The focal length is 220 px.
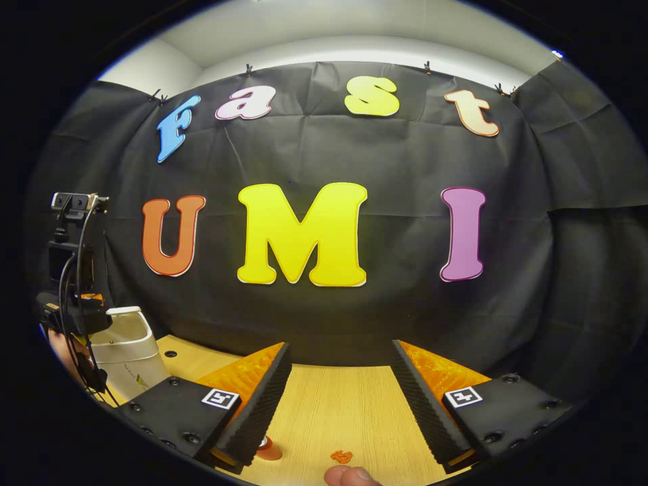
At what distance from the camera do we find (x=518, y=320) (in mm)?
509

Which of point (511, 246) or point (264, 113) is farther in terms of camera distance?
point (264, 113)

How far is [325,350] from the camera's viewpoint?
632 millimetres

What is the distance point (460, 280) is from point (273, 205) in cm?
60.4

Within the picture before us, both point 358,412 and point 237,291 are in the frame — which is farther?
point 237,291

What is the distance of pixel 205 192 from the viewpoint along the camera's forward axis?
606mm

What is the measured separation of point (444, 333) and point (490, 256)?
1.079 feet

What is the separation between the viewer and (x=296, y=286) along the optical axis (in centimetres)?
59.2

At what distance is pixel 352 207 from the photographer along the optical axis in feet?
1.885

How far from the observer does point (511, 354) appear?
1.680ft

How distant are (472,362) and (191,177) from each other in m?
1.281

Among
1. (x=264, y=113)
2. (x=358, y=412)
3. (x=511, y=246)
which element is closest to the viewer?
(x=358, y=412)

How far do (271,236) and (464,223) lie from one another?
55.8cm

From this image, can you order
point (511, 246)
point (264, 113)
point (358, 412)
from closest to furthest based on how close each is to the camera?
point (358, 412), point (511, 246), point (264, 113)

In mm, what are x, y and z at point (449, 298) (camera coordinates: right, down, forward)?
(381, 193, 560)

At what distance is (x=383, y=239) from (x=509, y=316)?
0.591 meters

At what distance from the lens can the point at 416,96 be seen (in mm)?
594

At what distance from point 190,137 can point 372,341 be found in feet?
3.452

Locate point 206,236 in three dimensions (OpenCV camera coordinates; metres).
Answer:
(-0.364, -0.025, 0.602)

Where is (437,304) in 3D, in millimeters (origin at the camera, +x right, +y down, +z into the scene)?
(342, 213, 568)

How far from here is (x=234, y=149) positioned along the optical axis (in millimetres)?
610

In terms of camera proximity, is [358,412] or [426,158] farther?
[426,158]

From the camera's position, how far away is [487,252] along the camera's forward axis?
53.2 centimetres
